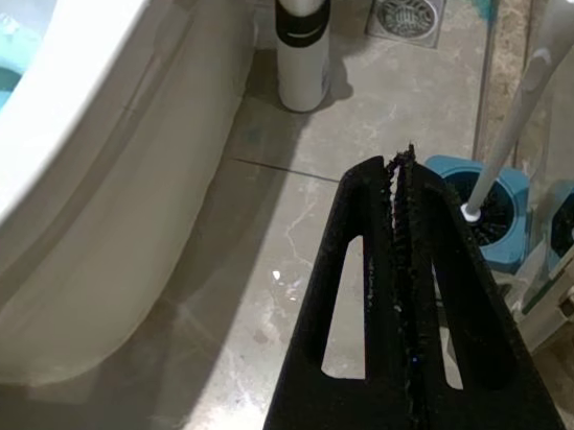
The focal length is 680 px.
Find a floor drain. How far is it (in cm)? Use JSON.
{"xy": [407, 10], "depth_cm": 93.0}
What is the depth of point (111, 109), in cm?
40.6
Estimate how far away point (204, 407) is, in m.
0.69
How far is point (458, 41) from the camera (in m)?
0.91
